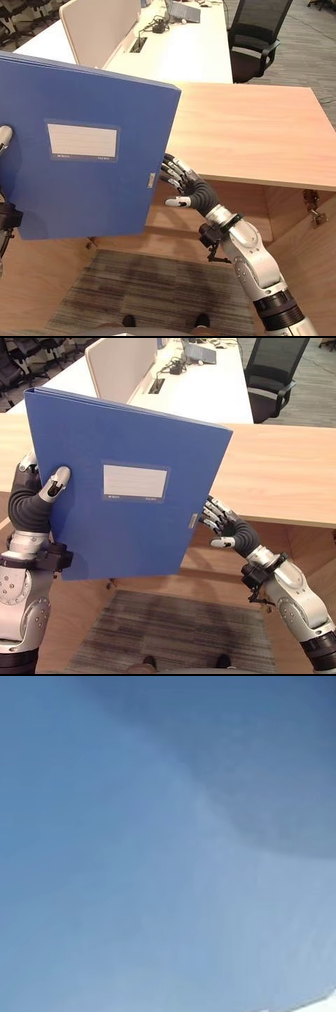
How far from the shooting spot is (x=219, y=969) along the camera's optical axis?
0.322ft

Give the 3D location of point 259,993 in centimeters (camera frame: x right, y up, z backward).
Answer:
(2.0, -3.2, -10.8)

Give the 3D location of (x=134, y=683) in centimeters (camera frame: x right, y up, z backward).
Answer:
(-0.4, 2.1, -6.6)

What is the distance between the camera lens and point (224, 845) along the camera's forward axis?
8.4 cm

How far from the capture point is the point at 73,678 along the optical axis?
0.063 metres

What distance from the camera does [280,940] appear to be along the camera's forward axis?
0.103m

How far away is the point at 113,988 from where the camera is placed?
3.50 inches

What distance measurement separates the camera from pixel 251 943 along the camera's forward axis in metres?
0.099

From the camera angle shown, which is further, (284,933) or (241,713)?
(284,933)

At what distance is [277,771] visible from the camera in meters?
0.081

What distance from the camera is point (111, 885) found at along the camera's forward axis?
79 mm

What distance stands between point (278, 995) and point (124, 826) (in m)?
0.060

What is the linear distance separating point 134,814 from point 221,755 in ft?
0.051

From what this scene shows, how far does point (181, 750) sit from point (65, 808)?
0.057ft

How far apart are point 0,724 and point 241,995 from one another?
7.0cm

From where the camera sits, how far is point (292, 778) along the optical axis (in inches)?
3.28

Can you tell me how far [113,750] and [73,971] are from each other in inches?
1.39

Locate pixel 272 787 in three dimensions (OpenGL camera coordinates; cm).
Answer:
(1.7, 0.9, -8.2)

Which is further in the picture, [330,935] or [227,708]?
[330,935]

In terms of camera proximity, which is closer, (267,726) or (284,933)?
(267,726)

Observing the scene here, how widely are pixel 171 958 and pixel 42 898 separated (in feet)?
0.089
